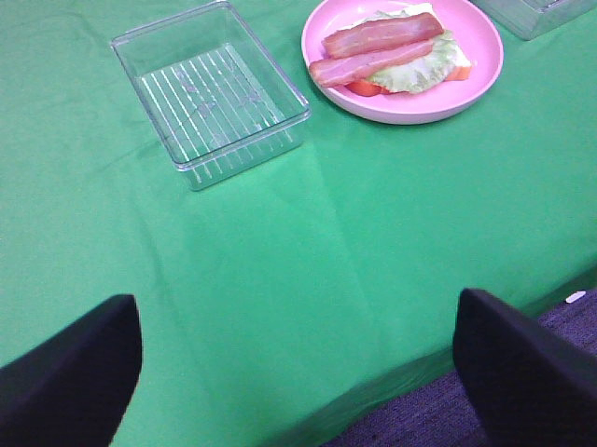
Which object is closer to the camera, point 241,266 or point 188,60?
point 241,266

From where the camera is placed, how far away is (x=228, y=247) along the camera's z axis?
39.7 cm

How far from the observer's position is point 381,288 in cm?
37.6

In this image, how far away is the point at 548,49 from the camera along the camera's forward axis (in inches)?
20.65

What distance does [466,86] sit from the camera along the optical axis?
48.5 cm

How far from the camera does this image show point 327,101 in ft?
1.60

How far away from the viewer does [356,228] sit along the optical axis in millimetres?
405

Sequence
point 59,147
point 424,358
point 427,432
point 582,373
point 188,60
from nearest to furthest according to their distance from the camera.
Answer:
point 582,373
point 424,358
point 59,147
point 188,60
point 427,432

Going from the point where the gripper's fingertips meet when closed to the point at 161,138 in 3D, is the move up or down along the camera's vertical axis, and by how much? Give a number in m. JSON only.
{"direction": "up", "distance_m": 0.088}

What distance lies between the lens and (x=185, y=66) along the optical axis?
51.7 centimetres

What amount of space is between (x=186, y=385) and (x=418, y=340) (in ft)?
0.58

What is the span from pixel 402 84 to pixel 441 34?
7.9 cm

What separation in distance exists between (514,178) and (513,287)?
110mm

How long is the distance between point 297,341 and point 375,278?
0.270 ft

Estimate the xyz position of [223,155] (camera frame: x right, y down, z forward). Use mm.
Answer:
(-63, -41, 393)

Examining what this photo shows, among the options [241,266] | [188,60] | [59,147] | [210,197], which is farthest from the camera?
[188,60]

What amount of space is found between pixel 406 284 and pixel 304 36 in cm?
28.4

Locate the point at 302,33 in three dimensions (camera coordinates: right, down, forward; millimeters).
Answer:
(7, -201, 545)

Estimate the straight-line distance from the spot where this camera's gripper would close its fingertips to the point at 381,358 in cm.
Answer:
25.0

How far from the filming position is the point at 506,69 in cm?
50.9

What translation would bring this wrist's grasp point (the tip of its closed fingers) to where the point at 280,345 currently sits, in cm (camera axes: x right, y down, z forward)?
(-1.2, 7.7, 23.1)

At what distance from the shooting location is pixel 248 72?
510 millimetres

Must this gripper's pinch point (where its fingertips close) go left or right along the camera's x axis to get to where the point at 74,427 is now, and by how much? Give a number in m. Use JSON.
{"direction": "left", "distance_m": 0.042}

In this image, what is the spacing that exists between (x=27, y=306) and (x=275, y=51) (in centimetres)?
35.6

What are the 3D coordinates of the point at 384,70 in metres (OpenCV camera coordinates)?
(0.090, -0.135, 0.470)

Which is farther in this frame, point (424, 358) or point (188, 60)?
point (188, 60)

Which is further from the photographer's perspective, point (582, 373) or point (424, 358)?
point (424, 358)
